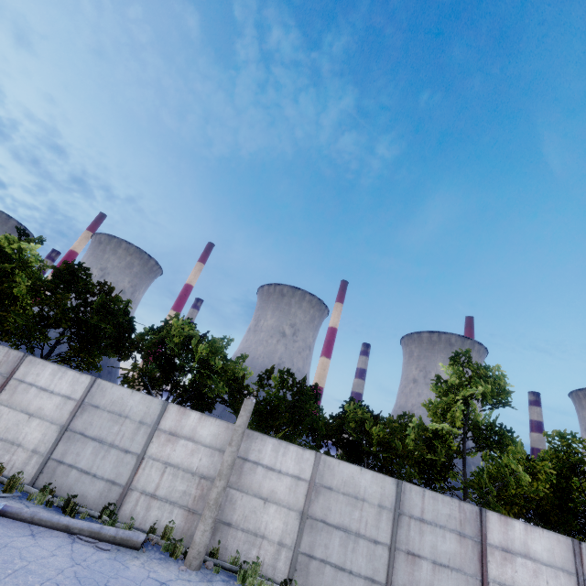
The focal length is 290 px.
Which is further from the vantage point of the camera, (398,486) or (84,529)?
(398,486)

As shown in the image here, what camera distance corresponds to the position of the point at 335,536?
9.36 m

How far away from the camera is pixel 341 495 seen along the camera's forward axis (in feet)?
32.3

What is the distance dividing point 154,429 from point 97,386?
2874 millimetres

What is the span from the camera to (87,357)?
1894 centimetres

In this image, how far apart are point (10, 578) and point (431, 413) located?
13934 mm

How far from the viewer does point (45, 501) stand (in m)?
9.14

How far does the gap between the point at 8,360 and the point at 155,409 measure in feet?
20.7

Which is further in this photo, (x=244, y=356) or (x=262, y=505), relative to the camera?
(x=244, y=356)

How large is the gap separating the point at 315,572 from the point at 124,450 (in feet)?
24.1

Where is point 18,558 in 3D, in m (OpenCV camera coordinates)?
(-5.83, 5.63, 6.23)

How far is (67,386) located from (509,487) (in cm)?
1709

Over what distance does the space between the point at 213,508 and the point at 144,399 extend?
15.3ft

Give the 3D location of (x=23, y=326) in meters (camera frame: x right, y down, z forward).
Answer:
(-15.24, 1.89, 16.56)

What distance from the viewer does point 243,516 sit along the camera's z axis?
9.50 m

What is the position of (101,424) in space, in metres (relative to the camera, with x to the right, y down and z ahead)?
(-6.93, 4.75, 10.59)

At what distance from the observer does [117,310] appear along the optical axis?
1761cm

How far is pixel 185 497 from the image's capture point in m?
9.70

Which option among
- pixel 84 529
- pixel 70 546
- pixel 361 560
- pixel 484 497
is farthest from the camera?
pixel 484 497

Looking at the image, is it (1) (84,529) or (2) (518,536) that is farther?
(2) (518,536)

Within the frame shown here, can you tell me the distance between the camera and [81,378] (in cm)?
1123

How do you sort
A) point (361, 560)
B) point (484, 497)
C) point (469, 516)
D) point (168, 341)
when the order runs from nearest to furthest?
point (361, 560) < point (469, 516) < point (484, 497) < point (168, 341)

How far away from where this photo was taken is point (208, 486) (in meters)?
9.85
